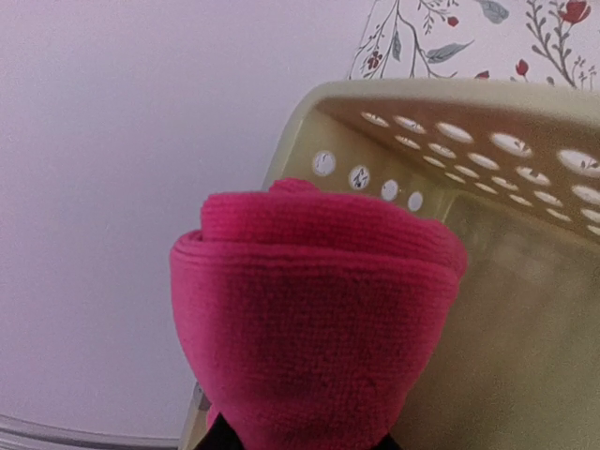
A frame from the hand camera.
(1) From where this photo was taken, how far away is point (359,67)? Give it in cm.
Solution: 22.8 cm.
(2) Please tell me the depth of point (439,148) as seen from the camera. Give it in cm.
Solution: 8.5 cm.
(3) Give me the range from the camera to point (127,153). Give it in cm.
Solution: 19.0 cm.
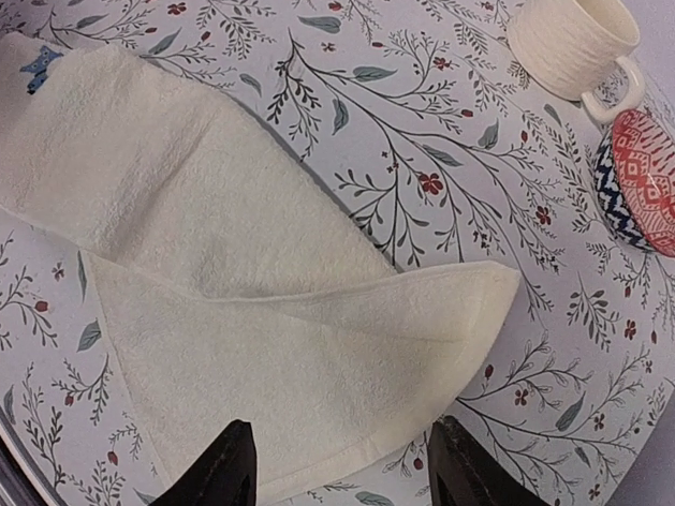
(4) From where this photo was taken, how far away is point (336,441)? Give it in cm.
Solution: 18.7 cm.
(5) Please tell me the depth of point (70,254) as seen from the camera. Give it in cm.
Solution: 18.6 cm.
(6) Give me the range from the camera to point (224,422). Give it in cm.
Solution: 18.1 cm.
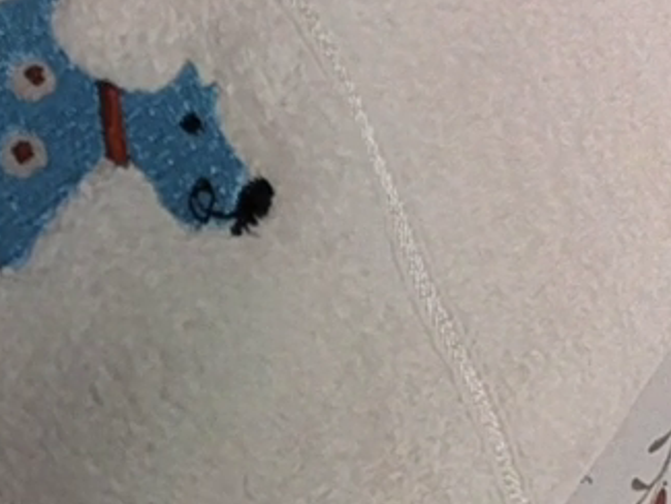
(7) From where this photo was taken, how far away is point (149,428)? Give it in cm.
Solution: 9.0 cm.
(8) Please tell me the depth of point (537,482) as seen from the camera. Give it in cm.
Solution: 13.1 cm.
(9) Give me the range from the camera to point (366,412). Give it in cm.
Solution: 10.9 cm.
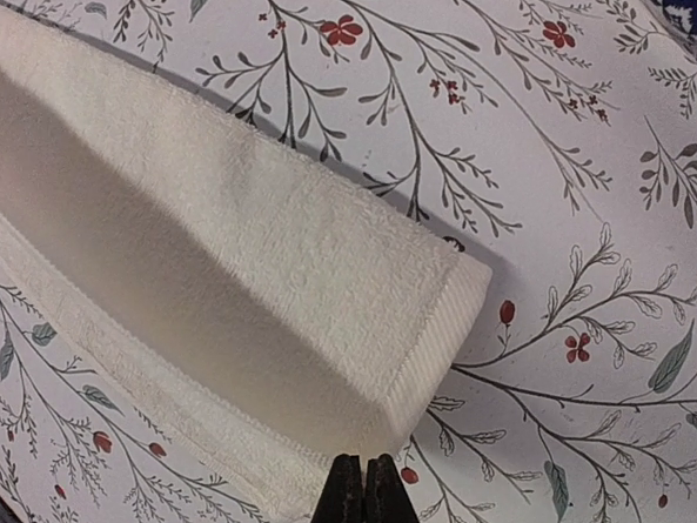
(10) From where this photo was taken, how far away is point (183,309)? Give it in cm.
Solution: 13.7 cm.
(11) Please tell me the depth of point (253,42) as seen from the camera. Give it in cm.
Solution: 14.4 cm.
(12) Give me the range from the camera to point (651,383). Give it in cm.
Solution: 12.7 cm.
